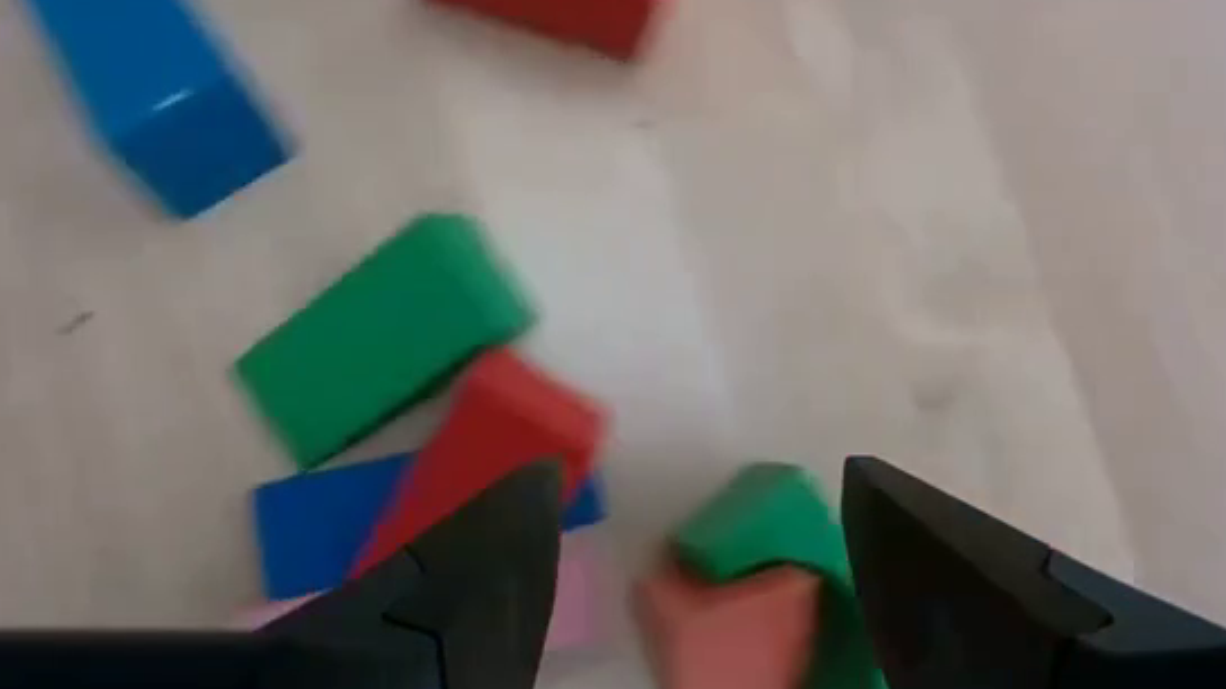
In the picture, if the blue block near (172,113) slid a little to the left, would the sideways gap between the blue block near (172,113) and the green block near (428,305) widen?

yes

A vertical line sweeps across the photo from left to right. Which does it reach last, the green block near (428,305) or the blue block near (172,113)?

the green block

